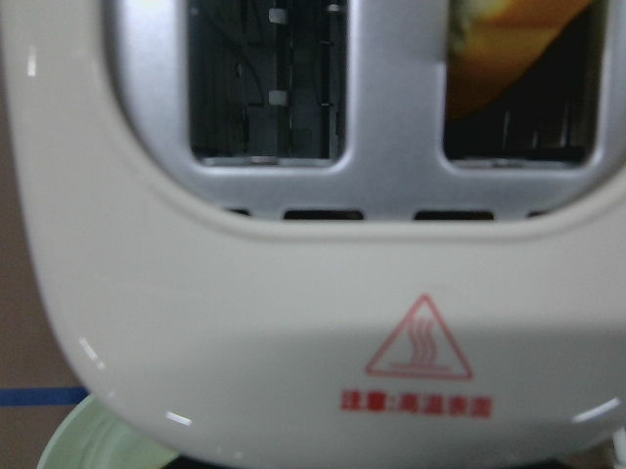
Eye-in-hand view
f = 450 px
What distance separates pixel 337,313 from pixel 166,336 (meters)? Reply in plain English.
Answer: I'd say 0.03 metres.
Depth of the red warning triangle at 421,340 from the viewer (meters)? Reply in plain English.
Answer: 0.08 metres, roughly.
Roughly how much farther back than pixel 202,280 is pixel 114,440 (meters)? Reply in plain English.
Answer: Roughly 0.16 metres farther from the camera.
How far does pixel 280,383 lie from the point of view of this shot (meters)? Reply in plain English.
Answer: Roughly 0.08 metres.
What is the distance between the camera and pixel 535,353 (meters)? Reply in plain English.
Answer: I'd say 0.08 metres.
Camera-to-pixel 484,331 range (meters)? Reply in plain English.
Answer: Depth: 0.08 metres.
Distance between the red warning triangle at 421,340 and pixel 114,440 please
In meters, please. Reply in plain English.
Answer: Around 0.22 metres.
